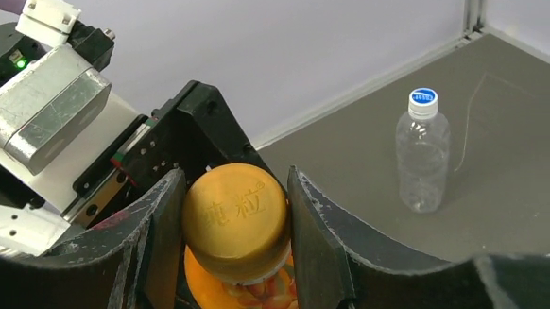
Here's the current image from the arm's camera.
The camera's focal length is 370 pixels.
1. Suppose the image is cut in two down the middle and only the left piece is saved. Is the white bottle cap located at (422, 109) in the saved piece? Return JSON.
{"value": "no"}
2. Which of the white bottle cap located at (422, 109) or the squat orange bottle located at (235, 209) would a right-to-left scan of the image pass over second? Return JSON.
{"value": "the squat orange bottle"}
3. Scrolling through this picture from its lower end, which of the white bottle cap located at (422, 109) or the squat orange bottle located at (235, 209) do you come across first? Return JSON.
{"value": "the squat orange bottle"}
